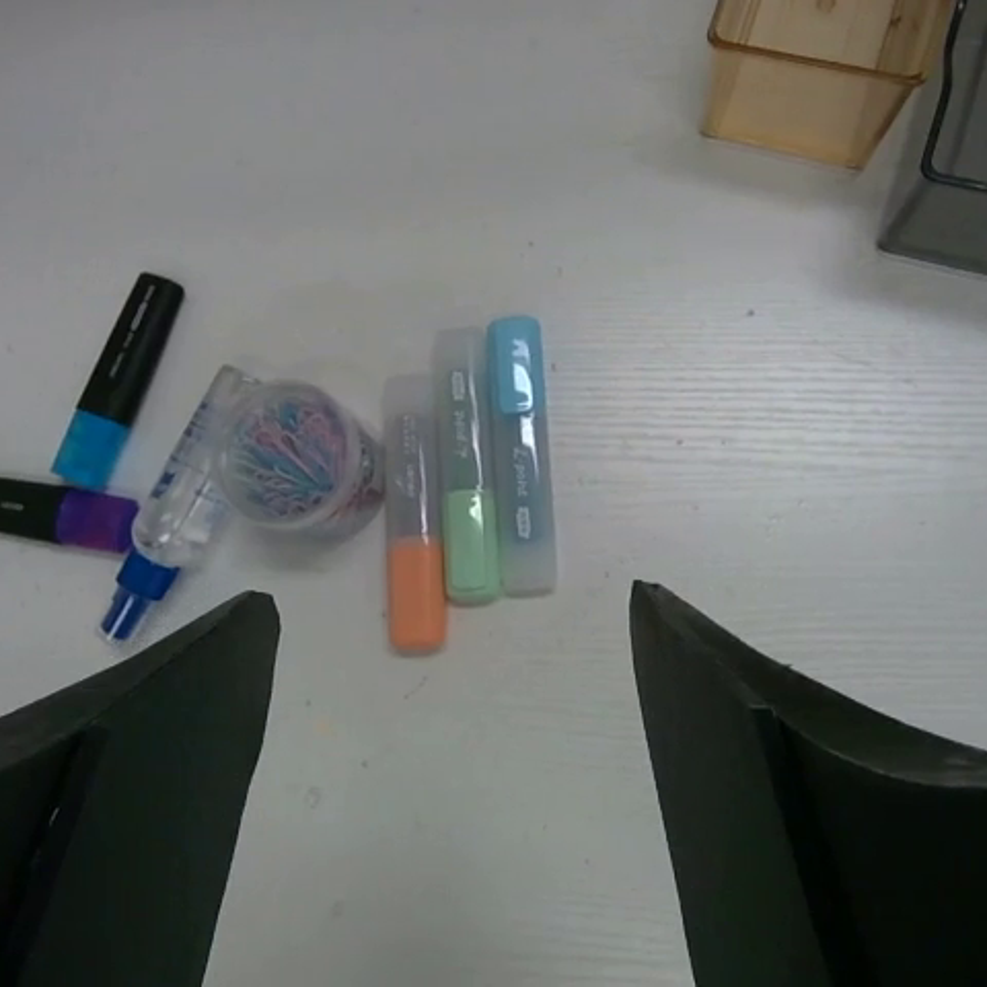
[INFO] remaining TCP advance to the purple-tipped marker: 15.2 centimeters
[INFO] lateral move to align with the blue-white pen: right 2.3 centimeters
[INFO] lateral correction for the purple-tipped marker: left
